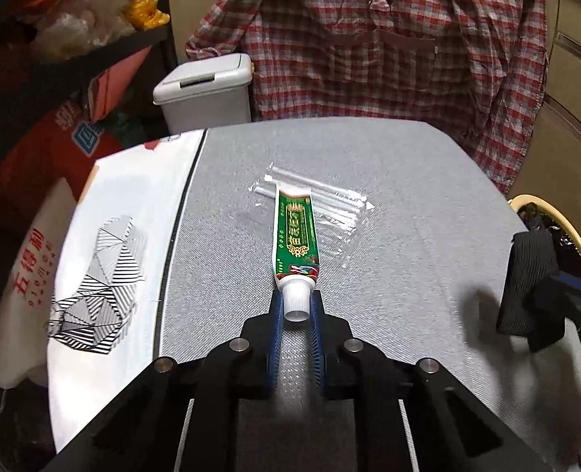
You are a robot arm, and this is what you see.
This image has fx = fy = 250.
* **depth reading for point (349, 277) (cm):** 16.1
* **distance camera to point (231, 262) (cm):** 16.8
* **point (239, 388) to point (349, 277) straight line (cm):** 11.3
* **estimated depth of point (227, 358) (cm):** 7.1
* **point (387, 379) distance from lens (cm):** 6.0
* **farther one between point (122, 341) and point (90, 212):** point (90, 212)
